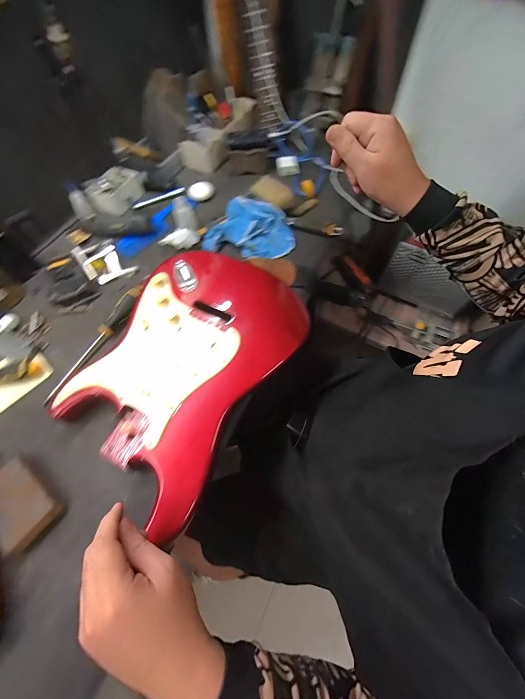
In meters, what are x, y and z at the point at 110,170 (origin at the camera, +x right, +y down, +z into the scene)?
(-0.376, -0.445, 0.678)

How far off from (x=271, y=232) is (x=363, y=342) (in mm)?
506

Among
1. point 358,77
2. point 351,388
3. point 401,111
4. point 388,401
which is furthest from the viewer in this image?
point 401,111

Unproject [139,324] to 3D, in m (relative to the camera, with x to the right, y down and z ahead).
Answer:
(-0.208, -0.042, 0.463)

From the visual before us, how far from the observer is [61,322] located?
52.2cm

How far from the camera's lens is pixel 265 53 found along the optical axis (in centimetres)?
67.2

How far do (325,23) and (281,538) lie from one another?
3.999ft

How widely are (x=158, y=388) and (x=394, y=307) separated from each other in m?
0.90

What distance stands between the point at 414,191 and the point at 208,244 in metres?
0.39

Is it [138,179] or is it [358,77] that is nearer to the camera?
[138,179]

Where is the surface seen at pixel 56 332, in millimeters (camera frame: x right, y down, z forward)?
(-389, -32, 516)

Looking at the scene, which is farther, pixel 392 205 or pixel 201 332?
pixel 201 332

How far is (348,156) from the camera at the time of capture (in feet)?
1.15

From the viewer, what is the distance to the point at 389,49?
73.2 cm

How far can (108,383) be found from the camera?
1.365 ft

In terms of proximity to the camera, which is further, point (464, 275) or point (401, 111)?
point (401, 111)

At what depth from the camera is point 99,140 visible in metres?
0.66

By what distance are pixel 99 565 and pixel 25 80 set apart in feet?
2.77

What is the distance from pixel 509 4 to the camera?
1.753 ft

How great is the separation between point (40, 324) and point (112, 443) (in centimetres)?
30.4

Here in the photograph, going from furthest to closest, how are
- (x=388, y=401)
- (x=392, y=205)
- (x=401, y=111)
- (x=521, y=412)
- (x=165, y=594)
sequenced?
1. (x=401, y=111)
2. (x=392, y=205)
3. (x=388, y=401)
4. (x=165, y=594)
5. (x=521, y=412)

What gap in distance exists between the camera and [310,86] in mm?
810

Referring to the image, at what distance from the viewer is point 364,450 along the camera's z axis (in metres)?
0.31
